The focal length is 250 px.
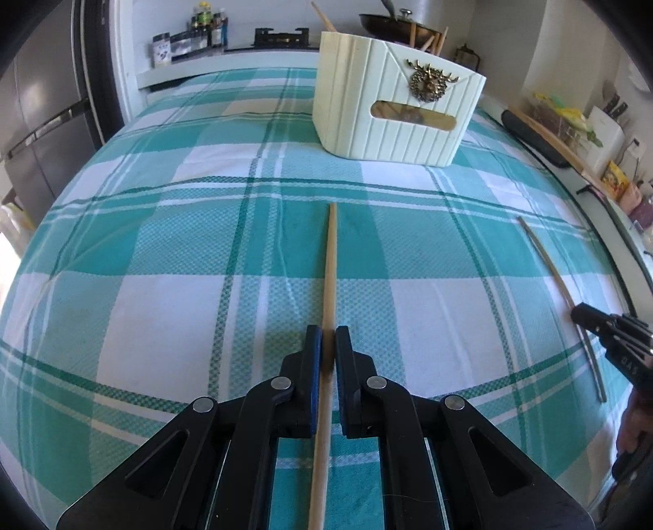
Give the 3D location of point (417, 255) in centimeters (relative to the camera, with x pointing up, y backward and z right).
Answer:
(1.0, -16.7, 6.5)

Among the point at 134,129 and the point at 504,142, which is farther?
the point at 504,142

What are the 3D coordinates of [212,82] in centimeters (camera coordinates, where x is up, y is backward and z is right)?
(41.6, -40.4, -24.9)

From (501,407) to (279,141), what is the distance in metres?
0.297

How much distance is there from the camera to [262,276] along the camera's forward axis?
0.143 m

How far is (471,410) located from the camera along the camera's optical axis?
0.059 meters

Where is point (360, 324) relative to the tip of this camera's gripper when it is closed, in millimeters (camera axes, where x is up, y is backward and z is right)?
(5, -3, 20)

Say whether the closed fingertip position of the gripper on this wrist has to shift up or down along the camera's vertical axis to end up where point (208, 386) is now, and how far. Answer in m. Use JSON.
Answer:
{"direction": "down", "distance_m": 0.022}

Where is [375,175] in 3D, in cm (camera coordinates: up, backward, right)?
(8.6, -21.7, 4.7)

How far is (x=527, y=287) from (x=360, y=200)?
0.531ft

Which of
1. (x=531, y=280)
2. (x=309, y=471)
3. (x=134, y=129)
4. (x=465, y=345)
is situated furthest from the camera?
(x=134, y=129)

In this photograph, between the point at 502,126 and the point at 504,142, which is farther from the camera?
the point at 502,126

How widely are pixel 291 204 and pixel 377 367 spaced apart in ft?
0.413

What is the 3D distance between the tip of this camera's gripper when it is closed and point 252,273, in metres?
0.054

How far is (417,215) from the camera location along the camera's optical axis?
19.3 cm

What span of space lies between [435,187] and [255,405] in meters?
0.235

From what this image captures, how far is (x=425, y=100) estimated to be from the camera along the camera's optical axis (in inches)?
6.97

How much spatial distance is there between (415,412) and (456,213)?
0.192 metres

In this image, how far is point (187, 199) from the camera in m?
0.174

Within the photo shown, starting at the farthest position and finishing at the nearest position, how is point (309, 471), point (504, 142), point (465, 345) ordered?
1. point (504, 142)
2. point (465, 345)
3. point (309, 471)

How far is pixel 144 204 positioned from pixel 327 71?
0.682 ft

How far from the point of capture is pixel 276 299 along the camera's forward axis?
135 millimetres

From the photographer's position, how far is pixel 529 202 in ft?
0.827

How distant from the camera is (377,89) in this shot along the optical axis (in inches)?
6.64

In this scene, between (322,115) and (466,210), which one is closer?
(466,210)

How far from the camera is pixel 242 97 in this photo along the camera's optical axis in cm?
33.3

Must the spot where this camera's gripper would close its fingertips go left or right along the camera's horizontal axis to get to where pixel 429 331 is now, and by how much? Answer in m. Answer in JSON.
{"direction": "right", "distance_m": 0.061}
